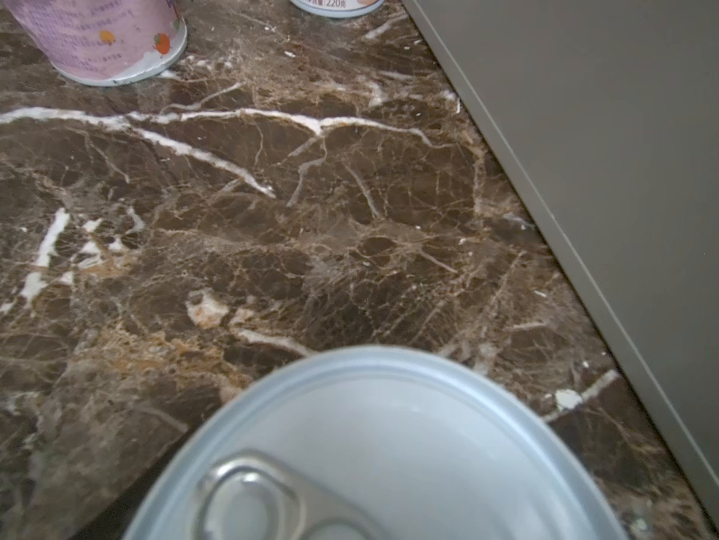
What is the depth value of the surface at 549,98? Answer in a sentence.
The distance between the lens and the surface at 549,98 is 4.9 inches.
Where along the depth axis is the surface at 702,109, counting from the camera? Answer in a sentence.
The depth of the surface at 702,109 is 3.4 inches.
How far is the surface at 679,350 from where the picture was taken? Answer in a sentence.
The distance from the camera to the surface at 679,350 is 4.0 inches.
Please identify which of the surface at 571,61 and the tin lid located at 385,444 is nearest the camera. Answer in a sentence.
Checking the surface at 571,61 against the tin lid located at 385,444, the one with less depth is the tin lid located at 385,444.
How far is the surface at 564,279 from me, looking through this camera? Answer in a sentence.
The range from the camera to the surface at 564,279 is 5.3 inches.
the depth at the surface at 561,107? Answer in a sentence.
In camera coordinates, the surface at 561,107 has a depth of 4.8 inches.
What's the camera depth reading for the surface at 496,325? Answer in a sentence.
The surface at 496,325 lies at roughly 4.8 inches from the camera.
